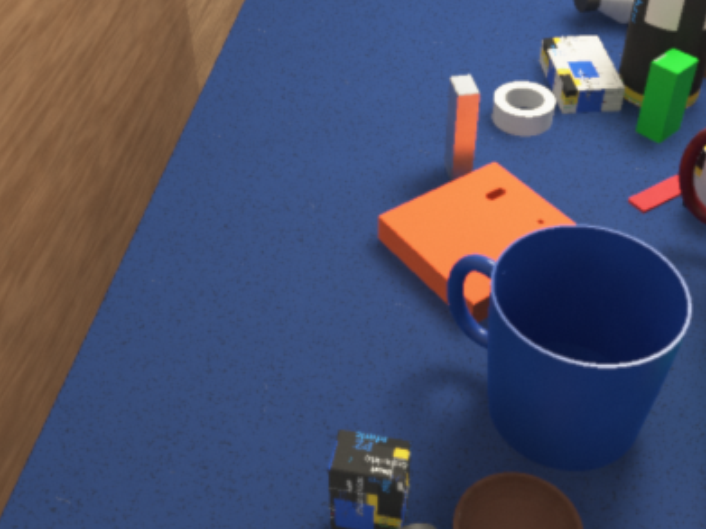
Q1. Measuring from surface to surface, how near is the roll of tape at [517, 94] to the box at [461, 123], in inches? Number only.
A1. 2.1

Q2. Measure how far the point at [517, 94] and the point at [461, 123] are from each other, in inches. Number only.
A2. 4.7

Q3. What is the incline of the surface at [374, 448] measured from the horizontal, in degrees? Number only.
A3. 0

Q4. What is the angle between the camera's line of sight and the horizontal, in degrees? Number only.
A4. 44

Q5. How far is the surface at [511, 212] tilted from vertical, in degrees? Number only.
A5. 90

